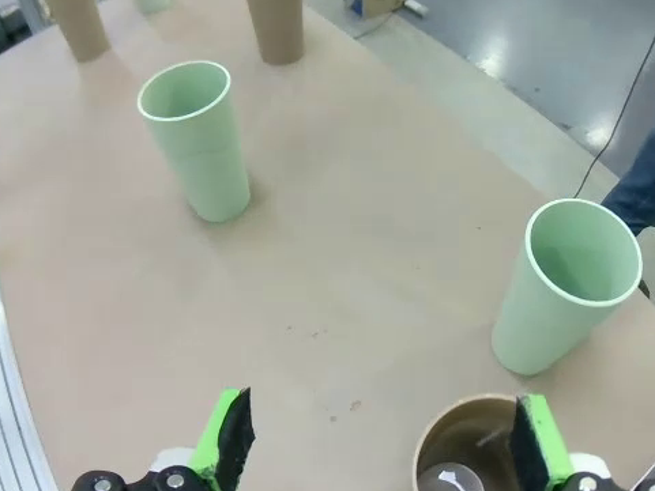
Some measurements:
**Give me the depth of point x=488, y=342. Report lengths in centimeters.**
43.3 centimeters

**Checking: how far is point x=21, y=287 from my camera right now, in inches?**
19.8 inches

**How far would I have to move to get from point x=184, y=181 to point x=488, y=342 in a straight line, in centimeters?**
33.6 centimeters

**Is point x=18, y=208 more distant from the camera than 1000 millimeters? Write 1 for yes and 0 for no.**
0

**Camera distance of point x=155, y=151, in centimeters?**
60.6 centimeters

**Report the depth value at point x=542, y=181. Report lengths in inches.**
66.4 inches

